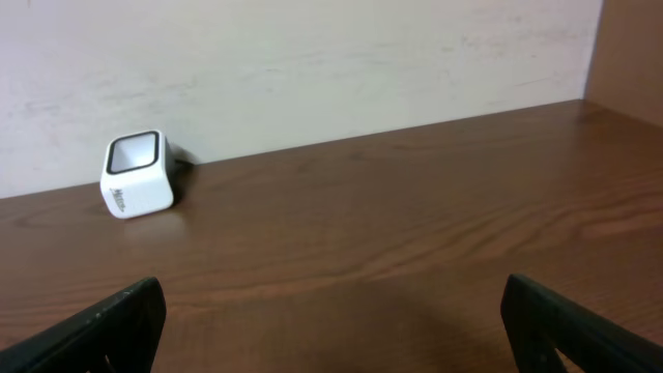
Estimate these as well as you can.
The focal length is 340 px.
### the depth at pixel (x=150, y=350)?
That's 8.6 cm.

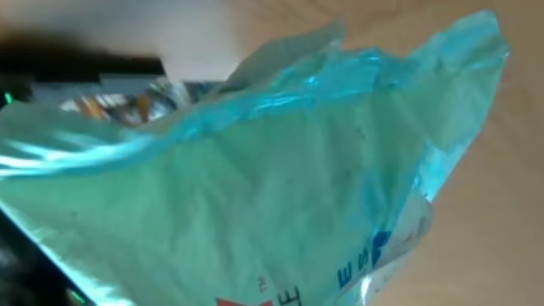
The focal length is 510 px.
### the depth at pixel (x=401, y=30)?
That's 77.3 cm.

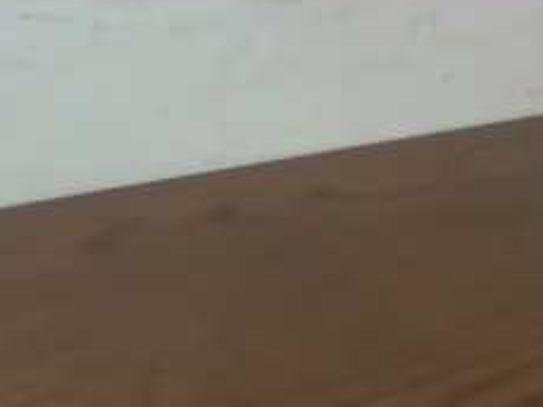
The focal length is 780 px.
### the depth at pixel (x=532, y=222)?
That's 50.7 cm.

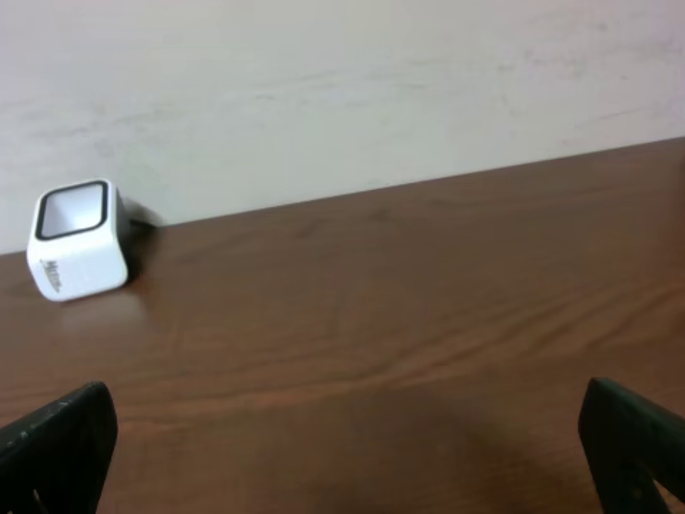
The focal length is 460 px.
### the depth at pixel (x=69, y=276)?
That's 45.8 cm.

